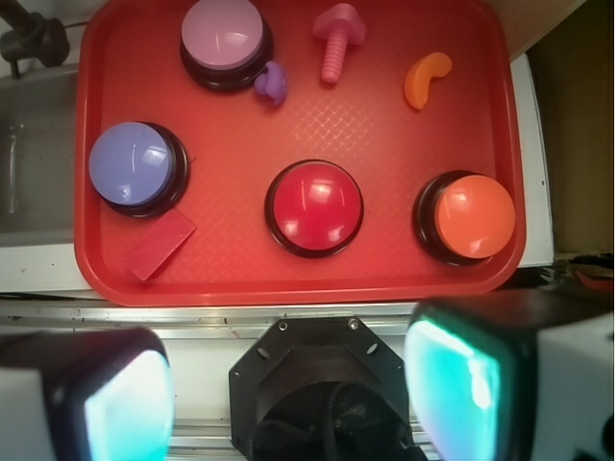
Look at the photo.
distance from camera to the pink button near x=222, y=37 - 27 centimeters
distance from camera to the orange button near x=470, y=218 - 26 centimeters
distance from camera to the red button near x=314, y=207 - 27 centimeters
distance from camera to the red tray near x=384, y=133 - 30 centimeters
